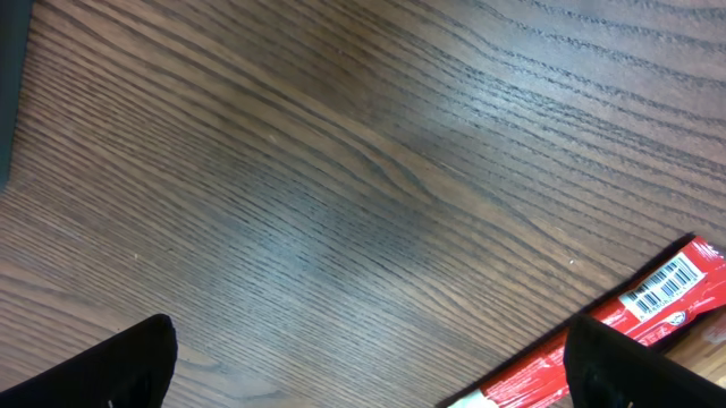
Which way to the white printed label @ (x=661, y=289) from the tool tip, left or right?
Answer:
Right
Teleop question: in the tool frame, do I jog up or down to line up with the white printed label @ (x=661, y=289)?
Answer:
Down
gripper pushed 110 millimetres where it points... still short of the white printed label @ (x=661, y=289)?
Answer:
No
